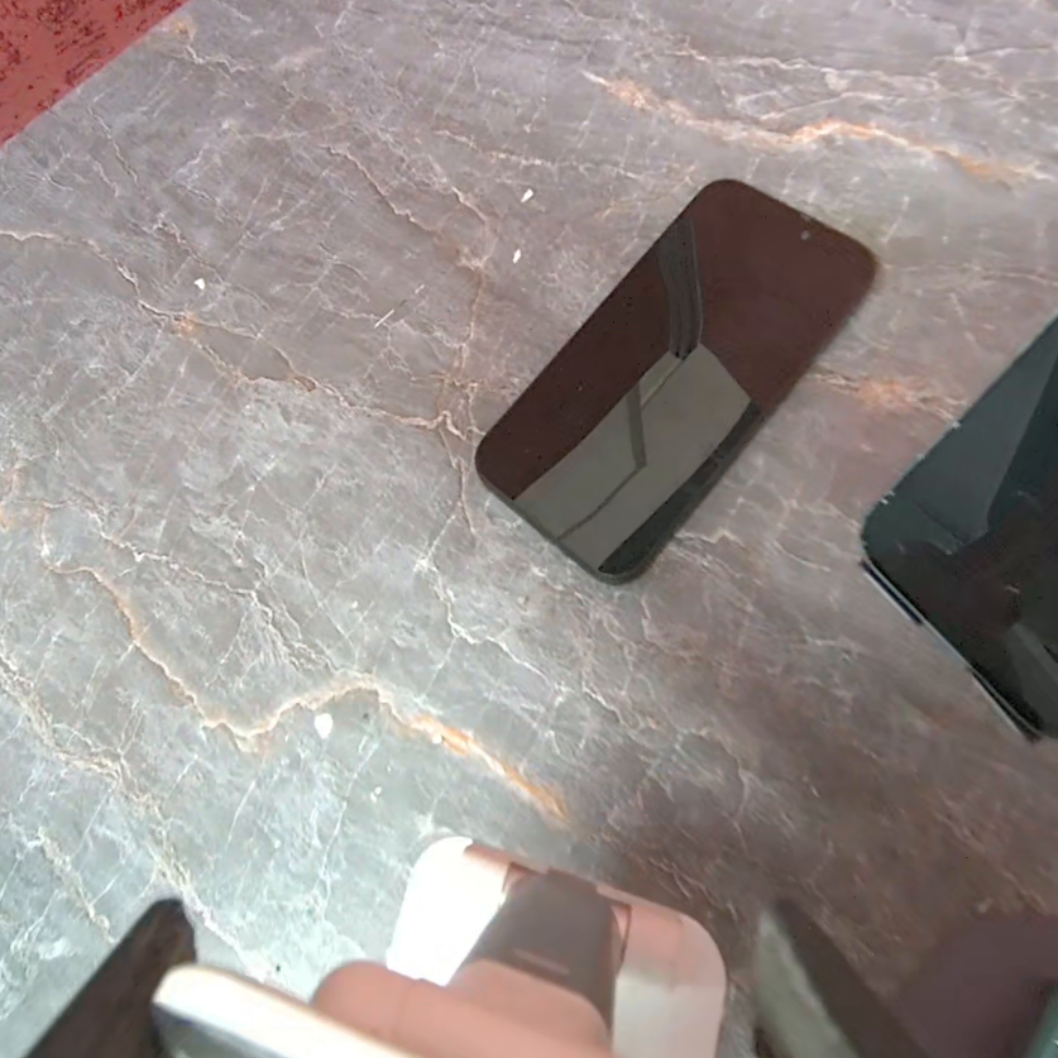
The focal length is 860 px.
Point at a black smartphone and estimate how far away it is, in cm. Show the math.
Pixel: (616, 440)
Opposite edges: (539, 531), (804, 215)
Size in the image = sqrt((804 - 539)^2 + (531 - 215)^2) = 412 px
True size ≈ 14.7 cm
Distance from the camera = focal length * true size / size in the image = 860 * 14.7 / 412 = 30.7 cm
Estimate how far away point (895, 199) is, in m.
0.32
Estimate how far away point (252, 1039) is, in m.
0.07
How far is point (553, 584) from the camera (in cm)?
28.3
